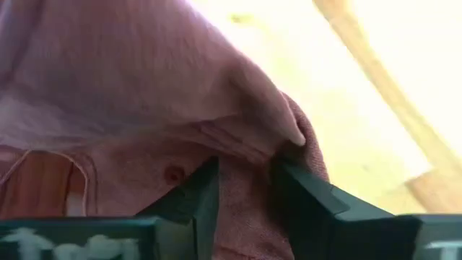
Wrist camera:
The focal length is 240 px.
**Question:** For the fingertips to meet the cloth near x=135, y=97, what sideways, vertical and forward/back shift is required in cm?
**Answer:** left 4.9 cm; up 3.5 cm; back 0.1 cm

